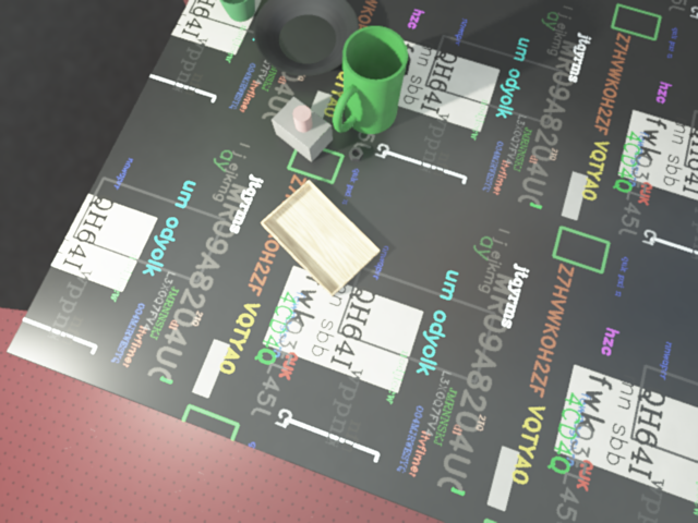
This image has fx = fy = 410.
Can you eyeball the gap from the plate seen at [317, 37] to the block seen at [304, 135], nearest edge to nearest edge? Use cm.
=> 4.0
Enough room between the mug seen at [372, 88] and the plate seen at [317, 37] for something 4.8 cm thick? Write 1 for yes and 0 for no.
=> 0
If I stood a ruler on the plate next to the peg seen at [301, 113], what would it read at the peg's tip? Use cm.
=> 2.4
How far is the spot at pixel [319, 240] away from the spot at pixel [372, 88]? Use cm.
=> 18.6
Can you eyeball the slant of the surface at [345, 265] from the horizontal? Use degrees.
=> 0
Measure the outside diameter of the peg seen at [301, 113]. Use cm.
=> 2.1
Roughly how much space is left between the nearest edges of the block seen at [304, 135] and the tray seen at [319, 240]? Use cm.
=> 3.0
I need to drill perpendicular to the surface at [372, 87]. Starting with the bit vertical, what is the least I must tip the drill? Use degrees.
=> 89
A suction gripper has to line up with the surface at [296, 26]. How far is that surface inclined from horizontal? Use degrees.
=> 0
